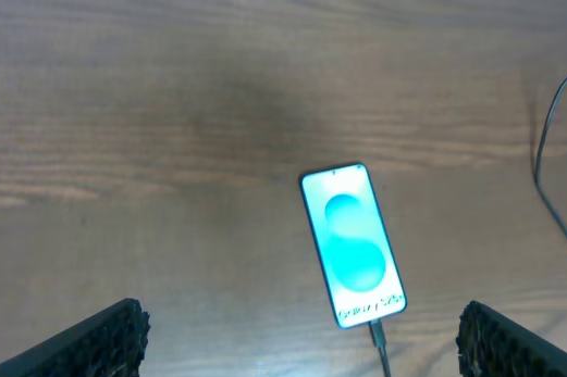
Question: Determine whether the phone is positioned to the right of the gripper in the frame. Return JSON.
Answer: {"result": true}

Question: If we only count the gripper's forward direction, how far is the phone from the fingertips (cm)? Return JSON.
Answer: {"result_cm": 22.5}

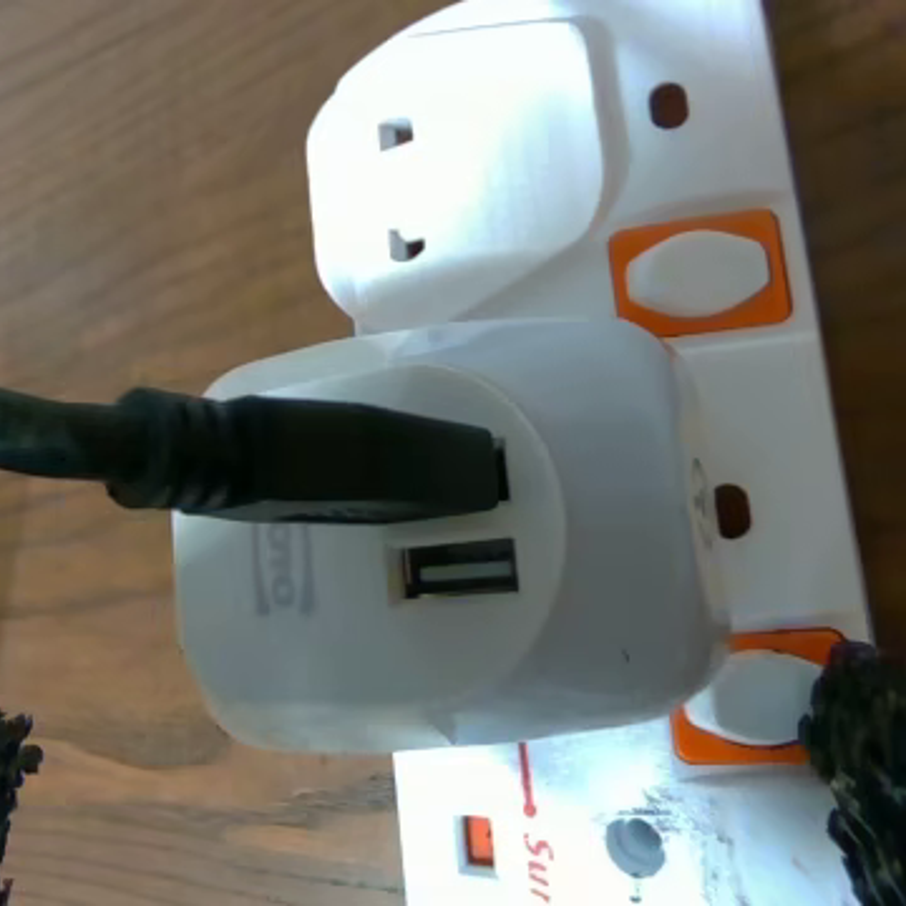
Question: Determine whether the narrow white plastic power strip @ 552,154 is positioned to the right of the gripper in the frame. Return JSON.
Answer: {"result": true}

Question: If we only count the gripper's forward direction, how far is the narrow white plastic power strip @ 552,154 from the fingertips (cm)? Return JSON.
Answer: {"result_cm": 4.6}

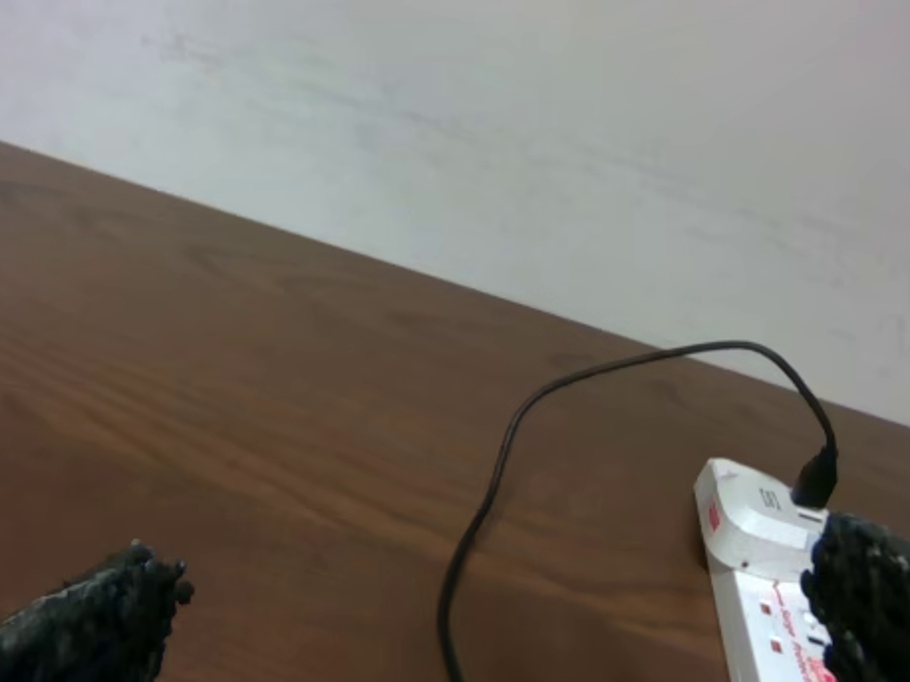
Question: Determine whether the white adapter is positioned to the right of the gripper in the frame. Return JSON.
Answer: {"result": true}

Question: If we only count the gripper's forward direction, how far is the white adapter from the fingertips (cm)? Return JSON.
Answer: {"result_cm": 18.2}

